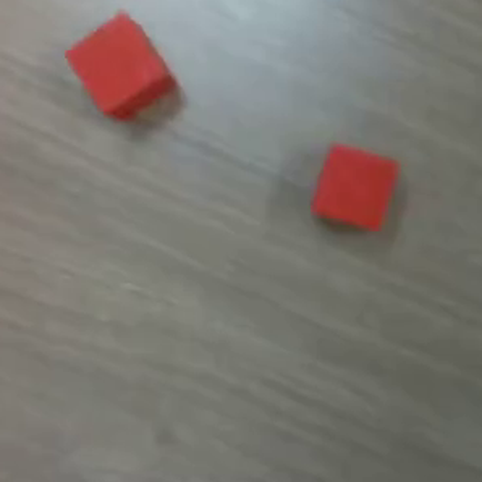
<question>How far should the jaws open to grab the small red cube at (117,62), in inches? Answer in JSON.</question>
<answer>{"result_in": 1.1}</answer>
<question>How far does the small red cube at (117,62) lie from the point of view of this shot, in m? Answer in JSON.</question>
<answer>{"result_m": 0.344}</answer>
